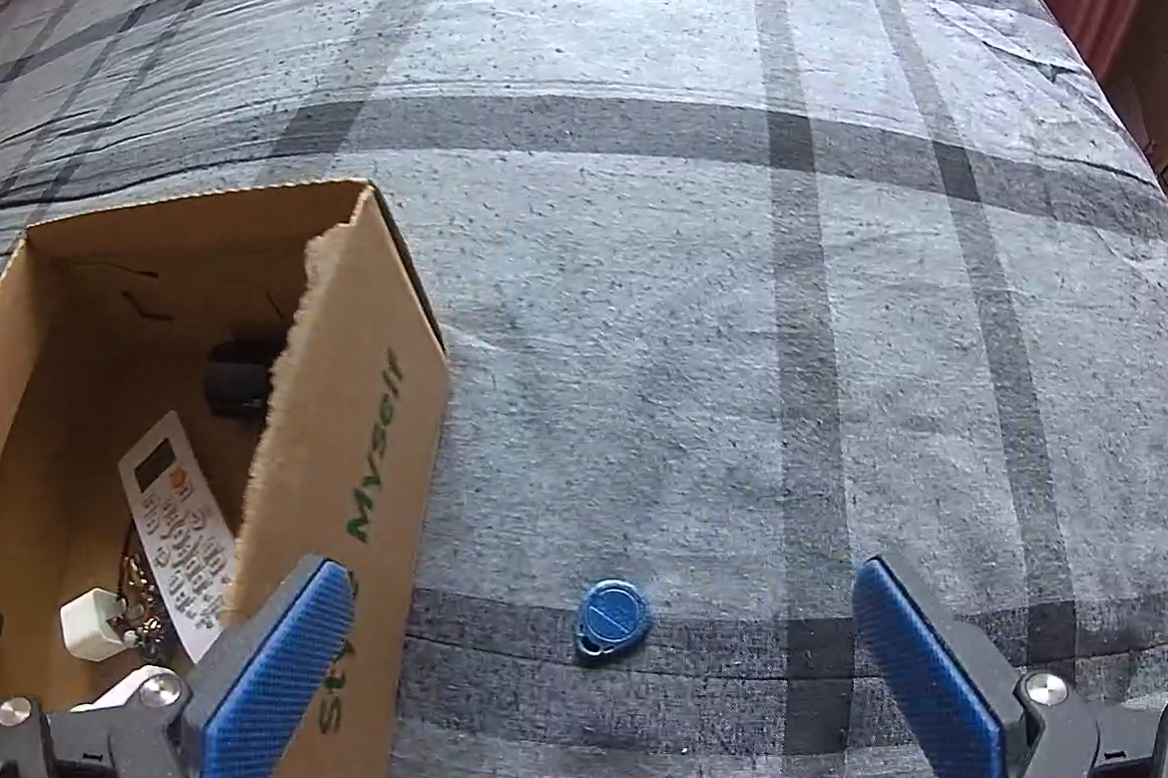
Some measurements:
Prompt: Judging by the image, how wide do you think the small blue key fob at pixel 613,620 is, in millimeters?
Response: approximately 30 mm

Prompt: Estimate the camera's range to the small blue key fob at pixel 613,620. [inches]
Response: approximately 8.8 in

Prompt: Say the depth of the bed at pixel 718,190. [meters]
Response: approximately 0.325 m

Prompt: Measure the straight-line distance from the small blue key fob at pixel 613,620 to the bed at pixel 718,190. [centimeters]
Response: approximately 23.0 cm

